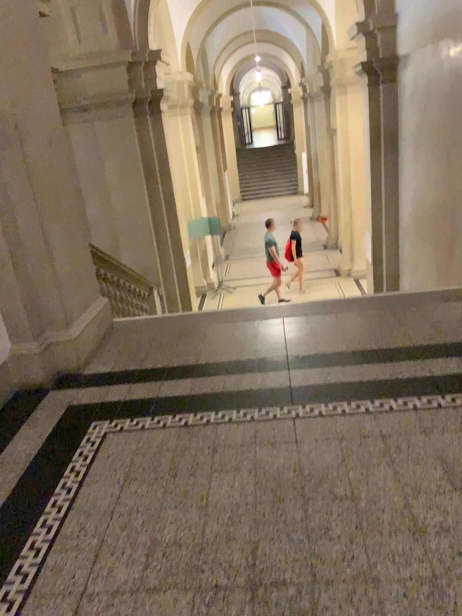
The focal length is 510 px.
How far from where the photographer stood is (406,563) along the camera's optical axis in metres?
1.76

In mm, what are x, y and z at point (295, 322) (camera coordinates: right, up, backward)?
(500, -160, -3879)

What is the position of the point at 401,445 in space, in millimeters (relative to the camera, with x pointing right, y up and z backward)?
(787, -659, -2348)

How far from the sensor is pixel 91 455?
2.59 metres

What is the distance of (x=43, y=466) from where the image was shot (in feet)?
8.32

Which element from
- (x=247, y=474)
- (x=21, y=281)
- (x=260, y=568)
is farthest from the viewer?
(x=21, y=281)

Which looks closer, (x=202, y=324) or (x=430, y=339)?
(x=430, y=339)

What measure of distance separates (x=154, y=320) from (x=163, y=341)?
0.48 m

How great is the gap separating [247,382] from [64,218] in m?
1.67

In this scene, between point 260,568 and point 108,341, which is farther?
point 108,341

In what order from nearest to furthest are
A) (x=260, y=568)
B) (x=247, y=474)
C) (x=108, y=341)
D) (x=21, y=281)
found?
(x=260, y=568), (x=247, y=474), (x=21, y=281), (x=108, y=341)

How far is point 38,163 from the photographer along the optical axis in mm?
3322

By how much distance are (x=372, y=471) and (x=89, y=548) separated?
120 cm

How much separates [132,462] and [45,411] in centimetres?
85

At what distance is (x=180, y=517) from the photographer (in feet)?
6.84

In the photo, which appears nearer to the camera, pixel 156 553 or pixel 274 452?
pixel 156 553

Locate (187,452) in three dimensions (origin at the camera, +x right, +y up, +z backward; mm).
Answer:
(-207, -739, -2508)

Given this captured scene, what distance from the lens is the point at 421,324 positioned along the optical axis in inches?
140

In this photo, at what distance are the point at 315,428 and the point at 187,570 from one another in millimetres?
976

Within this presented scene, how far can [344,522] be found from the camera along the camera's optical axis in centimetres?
196

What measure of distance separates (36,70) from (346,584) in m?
3.42

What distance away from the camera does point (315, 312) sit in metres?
4.00

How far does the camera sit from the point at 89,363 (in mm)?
3654
